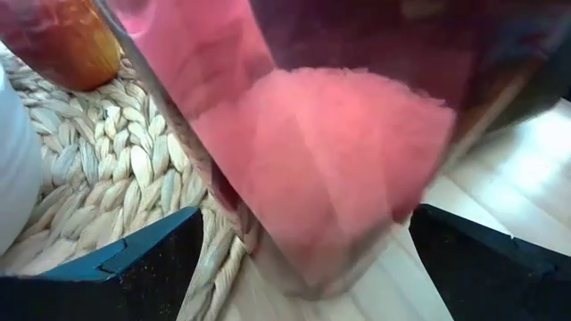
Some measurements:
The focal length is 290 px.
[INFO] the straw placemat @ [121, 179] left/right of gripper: left
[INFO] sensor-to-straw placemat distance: 0.177 m
